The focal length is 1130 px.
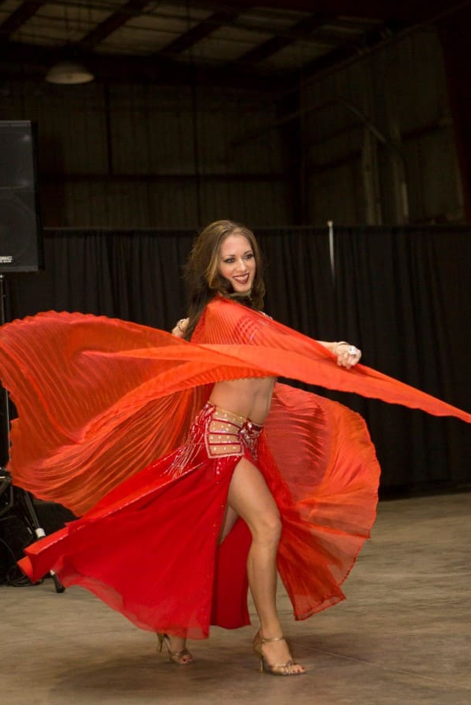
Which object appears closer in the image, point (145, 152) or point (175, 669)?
point (175, 669)

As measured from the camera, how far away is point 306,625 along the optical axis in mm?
3856

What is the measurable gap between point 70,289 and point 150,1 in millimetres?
5151

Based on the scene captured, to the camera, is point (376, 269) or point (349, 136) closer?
point (376, 269)

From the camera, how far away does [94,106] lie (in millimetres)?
13563

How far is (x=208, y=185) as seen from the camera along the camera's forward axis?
45.9ft

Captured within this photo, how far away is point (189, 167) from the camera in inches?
550

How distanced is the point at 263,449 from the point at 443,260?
536 centimetres

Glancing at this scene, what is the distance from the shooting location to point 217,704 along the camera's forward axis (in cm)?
284

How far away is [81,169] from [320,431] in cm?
1059

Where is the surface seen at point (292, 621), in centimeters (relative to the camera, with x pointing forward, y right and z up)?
(396, 20, -95)

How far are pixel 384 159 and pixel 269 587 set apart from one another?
375 inches

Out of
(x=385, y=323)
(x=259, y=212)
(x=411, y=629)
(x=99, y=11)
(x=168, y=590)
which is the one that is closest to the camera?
(x=168, y=590)

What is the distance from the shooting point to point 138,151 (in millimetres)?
13836

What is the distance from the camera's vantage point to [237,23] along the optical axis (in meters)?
12.0

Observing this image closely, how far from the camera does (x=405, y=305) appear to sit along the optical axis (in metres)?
8.24

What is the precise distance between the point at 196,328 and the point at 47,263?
426cm

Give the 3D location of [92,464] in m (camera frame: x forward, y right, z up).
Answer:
(3.34, -0.42, -0.33)

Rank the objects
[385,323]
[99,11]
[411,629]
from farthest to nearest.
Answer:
[99,11], [385,323], [411,629]

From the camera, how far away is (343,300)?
8.10m

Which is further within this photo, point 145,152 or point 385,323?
point 145,152

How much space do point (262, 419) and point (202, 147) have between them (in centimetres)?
1114

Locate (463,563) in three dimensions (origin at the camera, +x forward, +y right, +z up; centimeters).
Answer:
(509, 103, -96)
